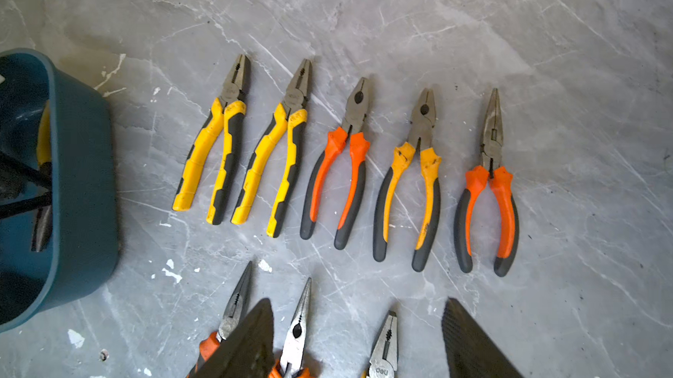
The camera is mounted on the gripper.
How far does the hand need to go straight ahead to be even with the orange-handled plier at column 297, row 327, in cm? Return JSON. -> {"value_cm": 8.6}
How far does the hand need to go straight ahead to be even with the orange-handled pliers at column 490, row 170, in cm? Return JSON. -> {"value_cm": 15.8}
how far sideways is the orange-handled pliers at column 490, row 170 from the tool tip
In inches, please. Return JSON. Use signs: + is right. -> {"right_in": 5.1}
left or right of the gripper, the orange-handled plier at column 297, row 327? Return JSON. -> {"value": "left"}
